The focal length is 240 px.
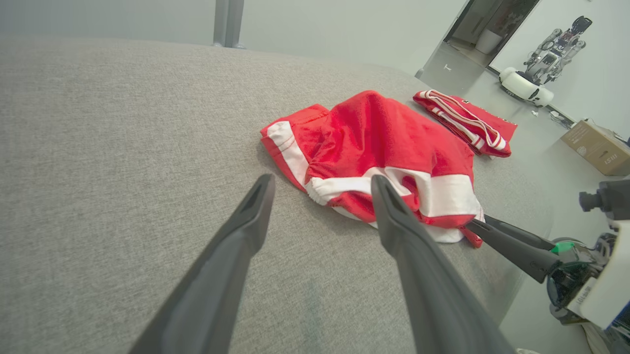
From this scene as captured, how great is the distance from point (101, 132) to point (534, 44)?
13.770 ft

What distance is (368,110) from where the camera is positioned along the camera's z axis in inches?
7.97

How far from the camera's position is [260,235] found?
0.269 feet

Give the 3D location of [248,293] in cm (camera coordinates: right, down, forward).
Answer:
(-4.1, 7.6, 14.2)

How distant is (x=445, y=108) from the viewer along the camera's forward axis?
1.341 ft

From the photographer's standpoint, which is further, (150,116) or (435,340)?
(150,116)

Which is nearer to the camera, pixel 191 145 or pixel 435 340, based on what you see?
pixel 435 340

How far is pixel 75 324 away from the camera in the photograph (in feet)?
0.342

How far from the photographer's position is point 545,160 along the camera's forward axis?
1.672m

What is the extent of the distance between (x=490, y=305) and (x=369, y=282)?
134 millimetres

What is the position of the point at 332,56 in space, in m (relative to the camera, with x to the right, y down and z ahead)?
(0.059, -0.404, 0.866)

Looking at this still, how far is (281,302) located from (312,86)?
0.280 m

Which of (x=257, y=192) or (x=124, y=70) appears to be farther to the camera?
(x=124, y=70)

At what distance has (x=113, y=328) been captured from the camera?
10.9 cm

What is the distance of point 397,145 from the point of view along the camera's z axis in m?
0.183

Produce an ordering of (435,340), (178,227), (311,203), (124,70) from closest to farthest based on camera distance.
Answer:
(435,340) < (178,227) < (311,203) < (124,70)

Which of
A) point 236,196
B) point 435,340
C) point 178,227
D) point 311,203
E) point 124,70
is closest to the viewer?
point 435,340

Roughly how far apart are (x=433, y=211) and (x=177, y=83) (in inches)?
10.78

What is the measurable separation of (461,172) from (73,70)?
362 mm

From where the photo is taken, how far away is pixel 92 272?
119 millimetres

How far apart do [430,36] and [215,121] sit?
1159 millimetres

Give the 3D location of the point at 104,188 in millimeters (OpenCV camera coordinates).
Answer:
(-136, 14, 148)

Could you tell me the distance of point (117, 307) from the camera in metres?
0.115
